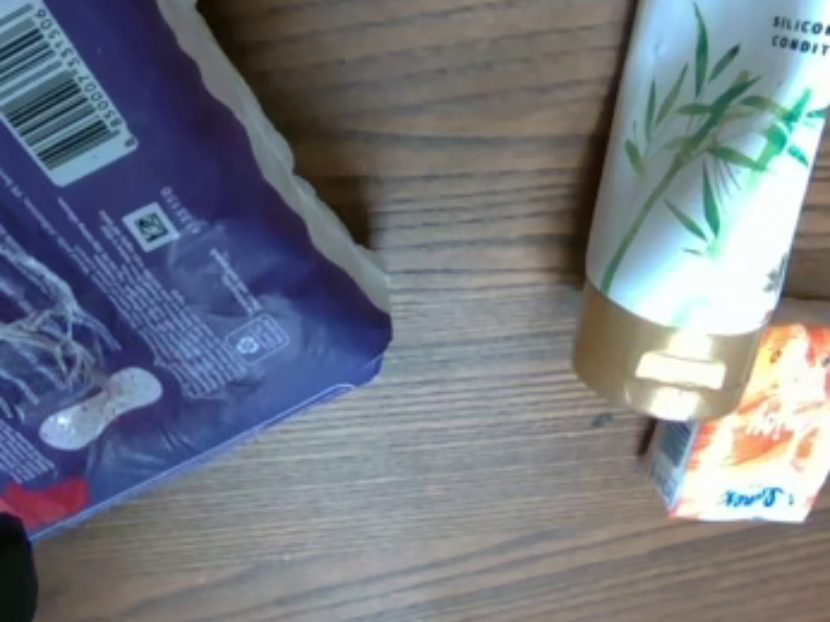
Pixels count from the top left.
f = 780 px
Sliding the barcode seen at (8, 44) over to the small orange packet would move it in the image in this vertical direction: down.
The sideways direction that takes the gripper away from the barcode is right.
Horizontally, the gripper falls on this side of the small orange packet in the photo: left
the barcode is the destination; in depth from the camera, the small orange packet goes closer
